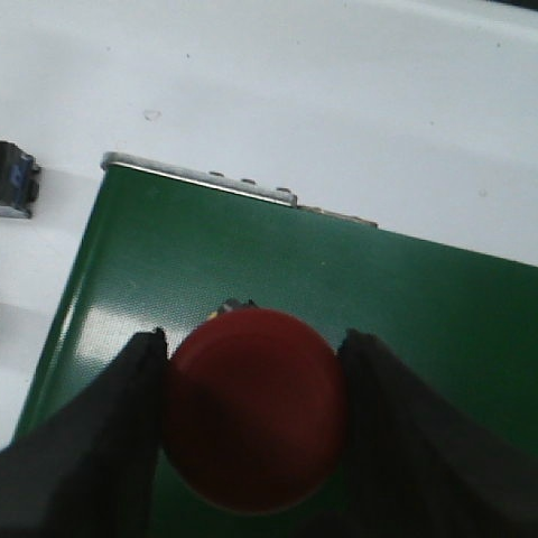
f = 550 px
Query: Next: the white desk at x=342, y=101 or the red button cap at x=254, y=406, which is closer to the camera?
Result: red button cap
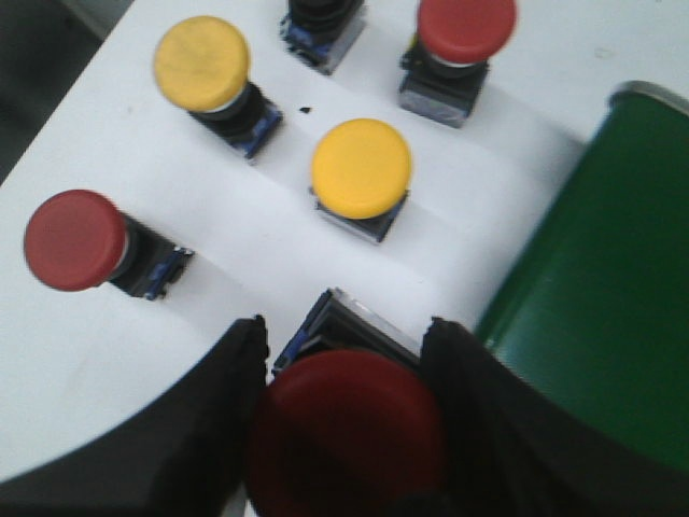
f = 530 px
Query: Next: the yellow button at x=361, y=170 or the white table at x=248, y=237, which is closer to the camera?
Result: yellow button
